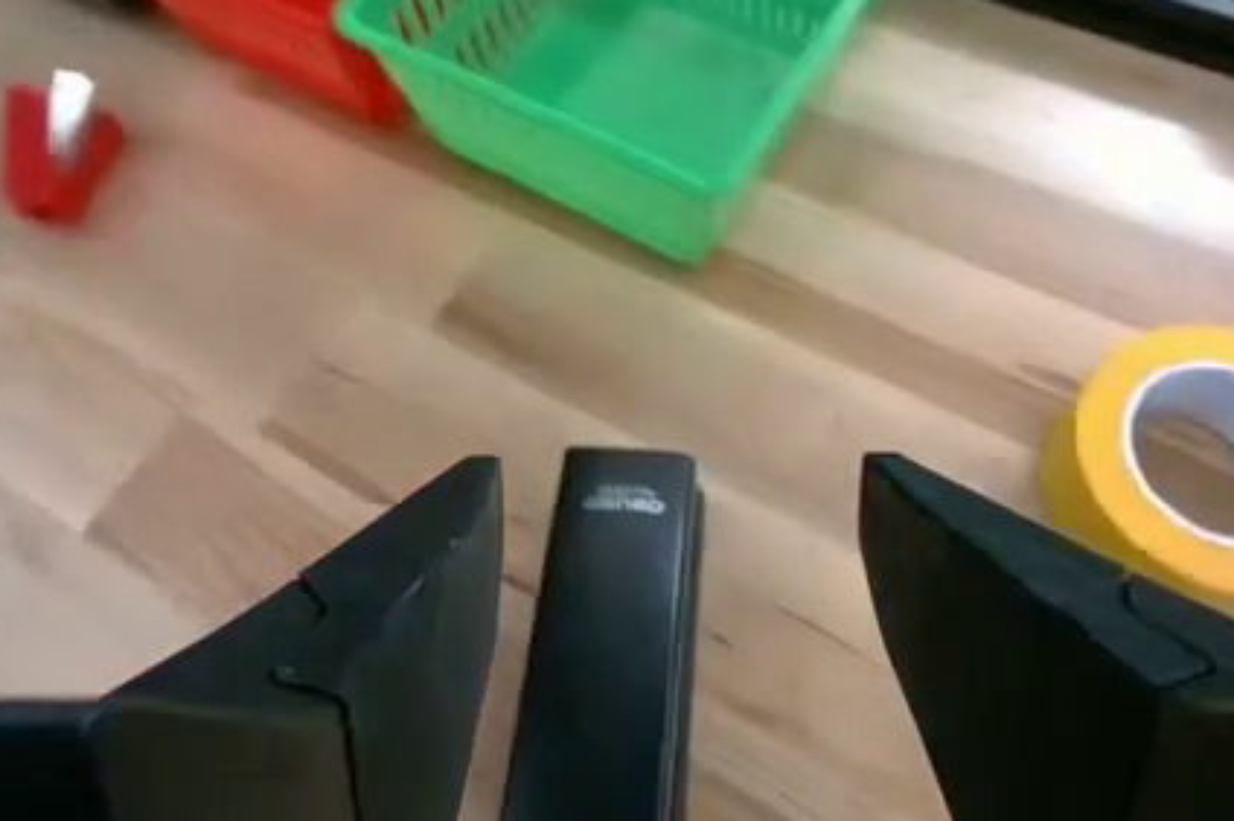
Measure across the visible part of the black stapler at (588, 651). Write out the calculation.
True size ≈ 3.1 cm
Edges: (531, 647), (694, 660)
Size in the image = √((694 − 531)² + (660 − 647)²) = 164 px
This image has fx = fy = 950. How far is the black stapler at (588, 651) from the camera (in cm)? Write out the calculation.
Distance from the camera = focal length × true size / size in the image = 950 × 3.1 / 164 = 18.0 cm
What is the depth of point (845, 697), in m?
0.20
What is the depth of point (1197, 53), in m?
0.28
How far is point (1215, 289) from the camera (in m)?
0.24
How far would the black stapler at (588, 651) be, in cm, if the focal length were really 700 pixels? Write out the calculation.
Distance from the camera = focal length × true size / size in the image = 700 × 3.1 / 164 = 13.2 cm
